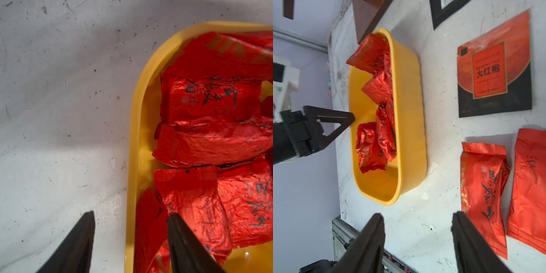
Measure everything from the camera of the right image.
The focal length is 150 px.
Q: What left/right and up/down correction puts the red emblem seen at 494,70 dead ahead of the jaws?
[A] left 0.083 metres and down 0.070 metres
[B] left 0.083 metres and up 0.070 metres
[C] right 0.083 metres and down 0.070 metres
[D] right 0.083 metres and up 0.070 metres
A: [D]
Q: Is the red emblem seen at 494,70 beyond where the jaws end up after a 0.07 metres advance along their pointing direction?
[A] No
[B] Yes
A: [B]
